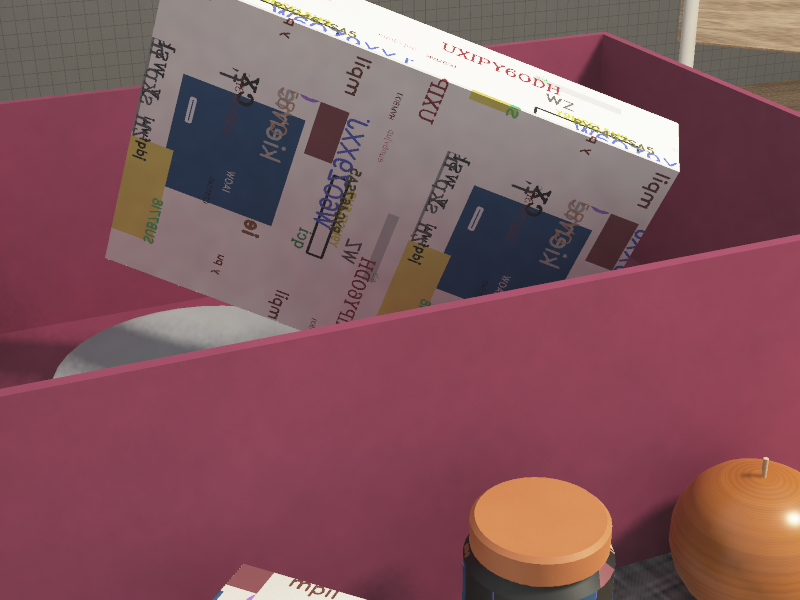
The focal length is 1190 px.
Depth order question: does the box seen at (371,164) come after the jar seen at (538,543) going away from the camera?
A) No
B) Yes
=> B) Yes
Depth order question: does point (18,296) come after point (737,560) going away from the camera?
A) No
B) Yes
=> B) Yes
Depth order question: does point (772,510) come after point (134,251) going away from the camera?
A) Yes
B) No
=> B) No
Depth order question: does point (98,428) come after point (36,355) going away from the camera?
A) No
B) Yes
=> A) No
From the camera, how far is point (91,553)?
A) 98 cm
B) 49 cm
=> B) 49 cm
